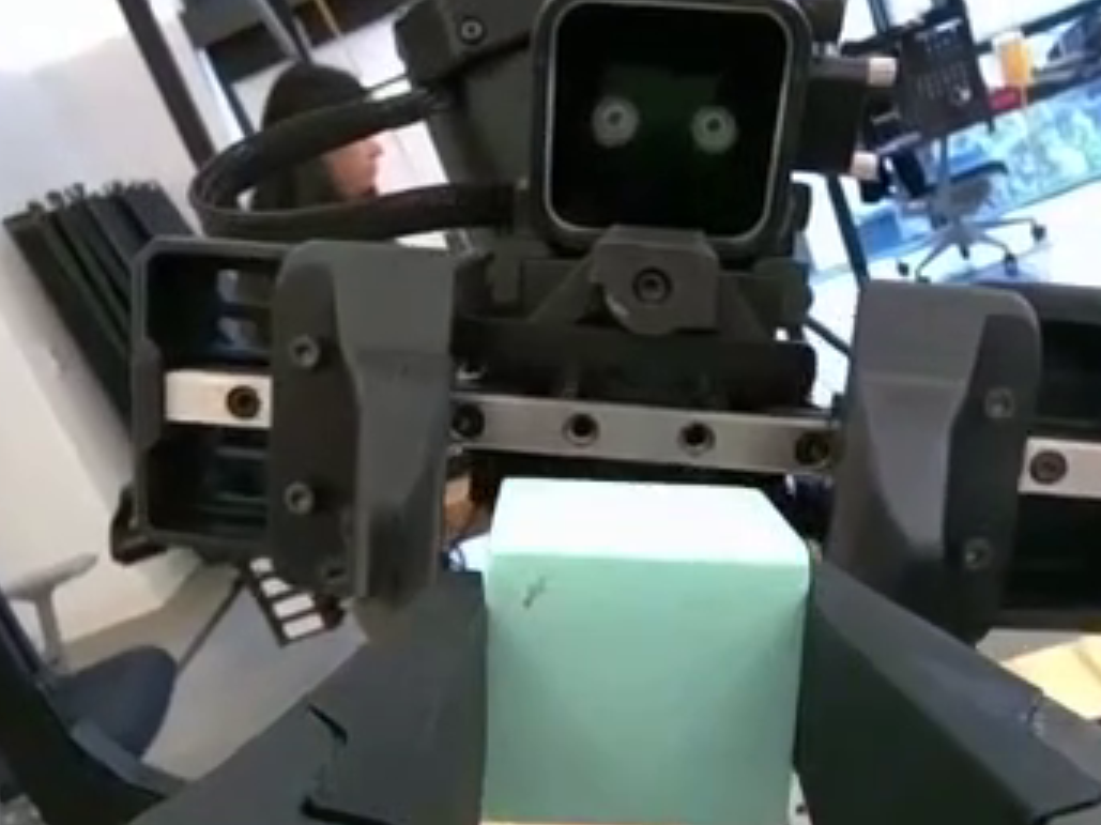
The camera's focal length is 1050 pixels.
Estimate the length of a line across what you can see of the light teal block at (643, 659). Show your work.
True size: about 3.6 cm
Opposite edges: (638, 824), (649, 487)
Size in the image = sqrt((649 - 638)^2 + (824 - 487)^2) = 337 px
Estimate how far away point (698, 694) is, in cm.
10.3
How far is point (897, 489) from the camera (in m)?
0.13
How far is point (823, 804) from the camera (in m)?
0.10
